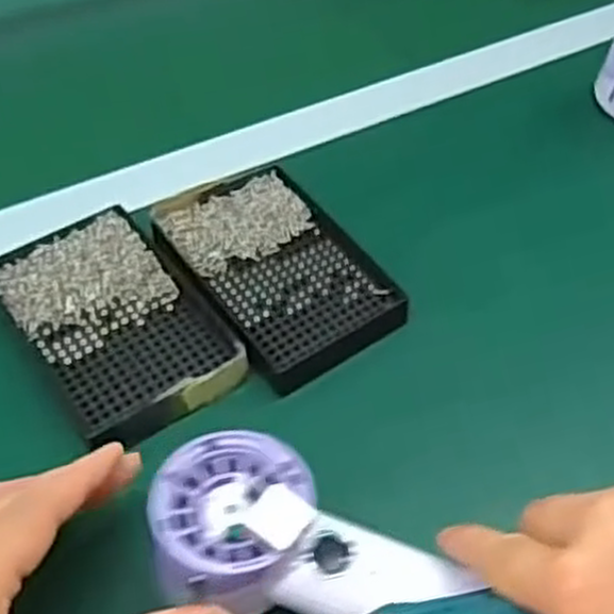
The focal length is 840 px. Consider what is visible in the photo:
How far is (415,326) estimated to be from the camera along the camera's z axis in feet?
1.84

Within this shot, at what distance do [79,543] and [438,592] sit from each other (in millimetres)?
175

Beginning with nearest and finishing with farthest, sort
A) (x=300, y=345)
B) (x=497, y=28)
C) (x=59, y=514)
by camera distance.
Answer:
(x=59, y=514)
(x=300, y=345)
(x=497, y=28)

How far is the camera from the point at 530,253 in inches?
22.84

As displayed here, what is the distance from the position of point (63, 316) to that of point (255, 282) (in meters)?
0.10

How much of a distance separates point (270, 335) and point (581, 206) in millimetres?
259

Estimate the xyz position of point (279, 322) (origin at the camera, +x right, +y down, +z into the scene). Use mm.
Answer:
(-15, 9, 471)

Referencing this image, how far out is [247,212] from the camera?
1.693 feet

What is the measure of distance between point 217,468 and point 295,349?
0.336 ft

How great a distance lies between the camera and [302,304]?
1.571 ft

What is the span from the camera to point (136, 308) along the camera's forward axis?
478 mm

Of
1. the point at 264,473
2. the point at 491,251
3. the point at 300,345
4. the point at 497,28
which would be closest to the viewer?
the point at 264,473

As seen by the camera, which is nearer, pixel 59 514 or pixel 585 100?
pixel 59 514

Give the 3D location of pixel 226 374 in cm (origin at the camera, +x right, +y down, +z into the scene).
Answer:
(-4.1, 3.5, 44.7)

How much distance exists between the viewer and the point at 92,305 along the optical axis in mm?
476

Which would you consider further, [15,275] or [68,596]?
[15,275]

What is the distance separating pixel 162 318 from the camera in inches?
18.67

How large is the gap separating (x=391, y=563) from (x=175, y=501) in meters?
0.09

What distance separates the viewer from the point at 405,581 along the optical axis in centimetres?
35.2

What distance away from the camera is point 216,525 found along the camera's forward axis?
35.5cm

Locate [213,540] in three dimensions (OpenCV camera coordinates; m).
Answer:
(-0.037, 0.095, 0.349)

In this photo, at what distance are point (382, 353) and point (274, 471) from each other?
0.668ft

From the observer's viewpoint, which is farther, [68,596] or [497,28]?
[497,28]
